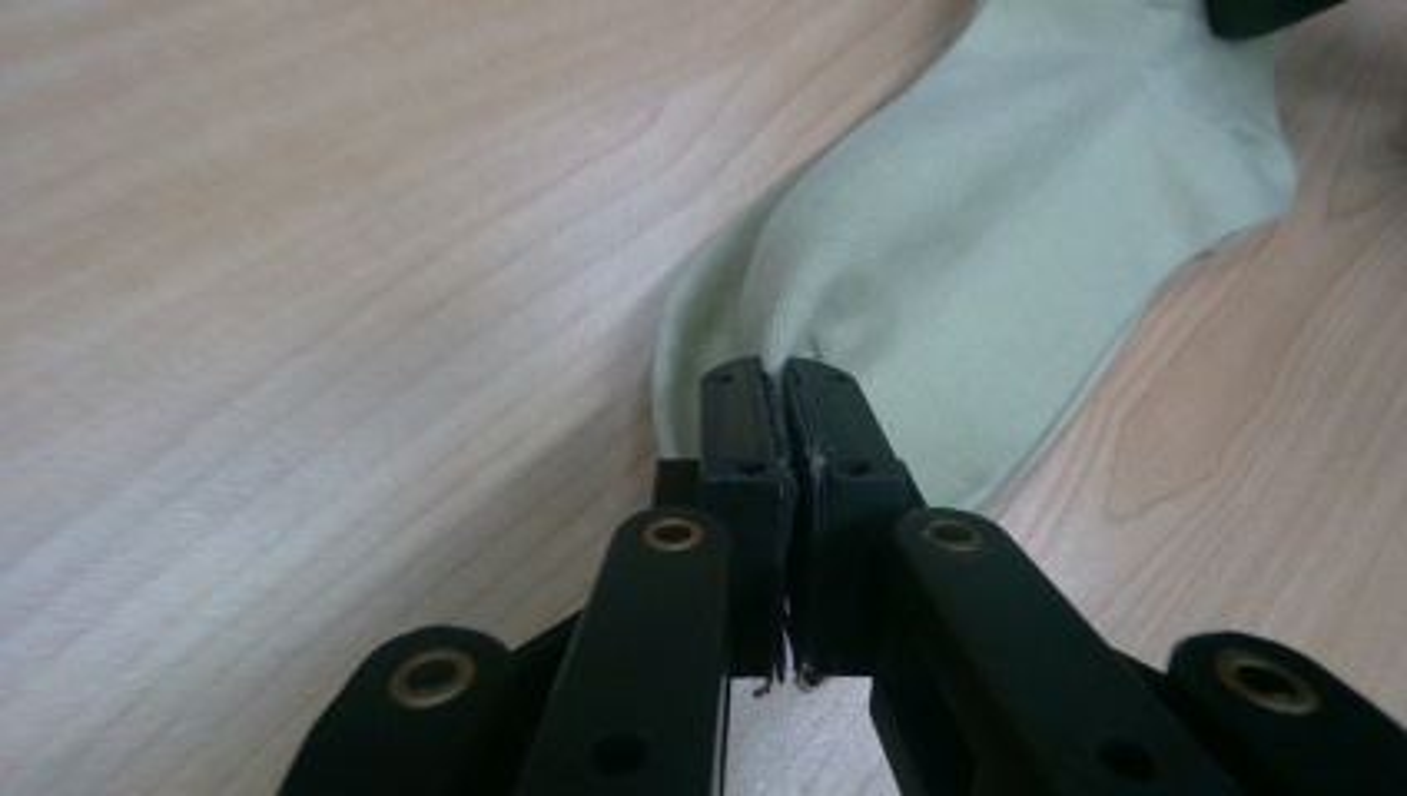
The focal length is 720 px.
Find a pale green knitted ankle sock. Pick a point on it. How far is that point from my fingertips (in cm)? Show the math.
Where the fingertips would meet: at (765, 446), depth ≈ 11.4 cm
Pale green knitted ankle sock: at (954, 263), depth ≈ 14.6 cm
Ahead = object depth - fingertip depth = 14.6 - 11.4 = 3.2 cm
Right of the fingertips ≈ 4.1 cm
Down from the fingertips ≈ -3.5 cm
Total distance = √(ahead² + right² + down²) = √(3.2² + 4.1² + (-3.5)²) = 6.3 cm
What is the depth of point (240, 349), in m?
0.12
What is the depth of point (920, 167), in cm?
14.1
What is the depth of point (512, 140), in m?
0.15
